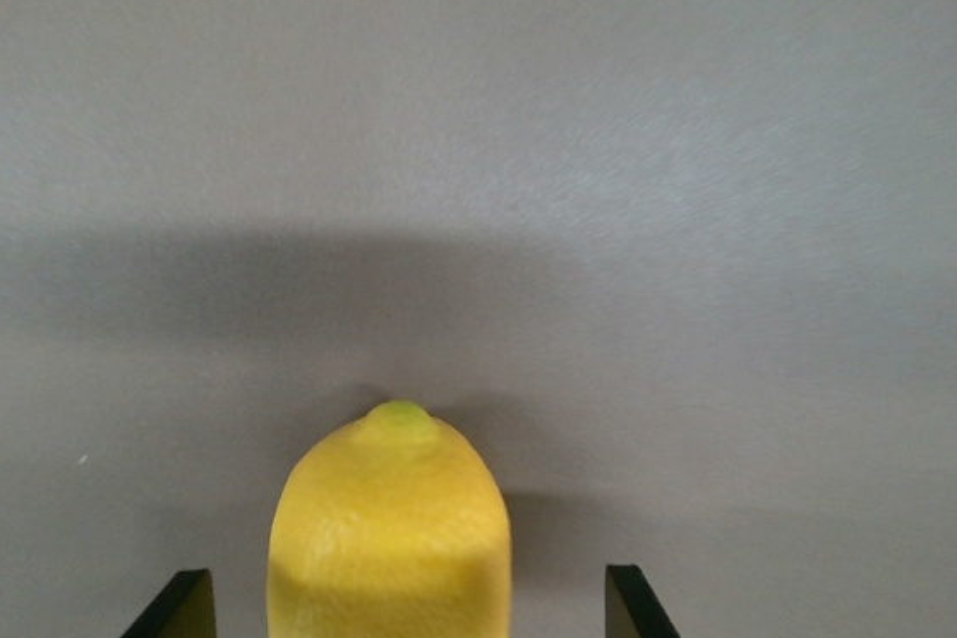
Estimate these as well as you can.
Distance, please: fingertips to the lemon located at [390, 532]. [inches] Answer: 1.3 inches
